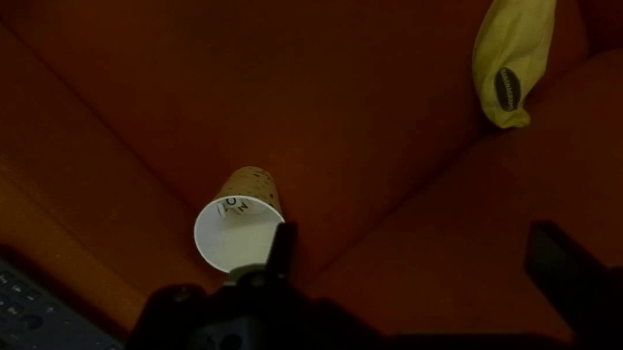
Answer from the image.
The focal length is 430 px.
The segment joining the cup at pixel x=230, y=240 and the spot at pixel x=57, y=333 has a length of sixteen centimetres.
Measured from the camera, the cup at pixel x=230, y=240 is forty-two centimetres away.
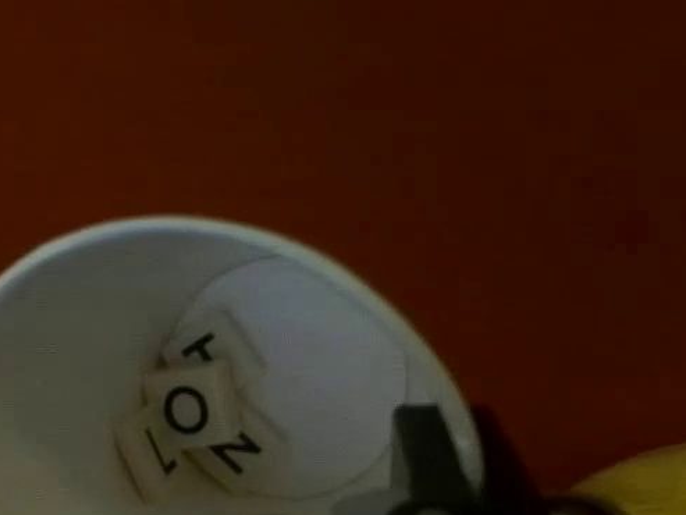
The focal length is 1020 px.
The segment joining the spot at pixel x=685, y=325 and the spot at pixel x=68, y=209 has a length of twenty-six centimetres.
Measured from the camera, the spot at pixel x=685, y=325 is forty-two centimetres away.
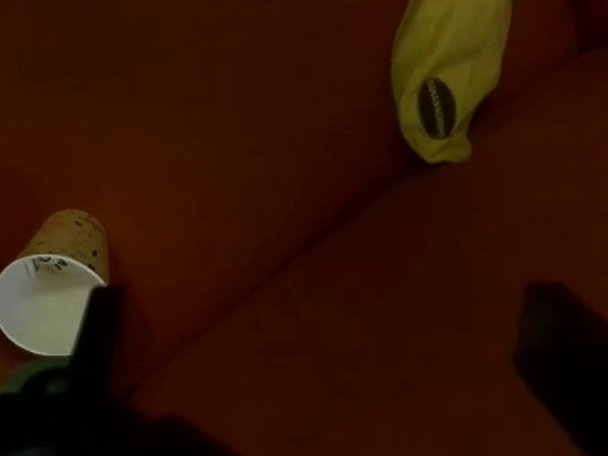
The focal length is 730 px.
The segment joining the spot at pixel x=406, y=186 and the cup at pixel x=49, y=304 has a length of thirty-two centimetres.
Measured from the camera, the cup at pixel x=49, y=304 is fifty-three centimetres away.
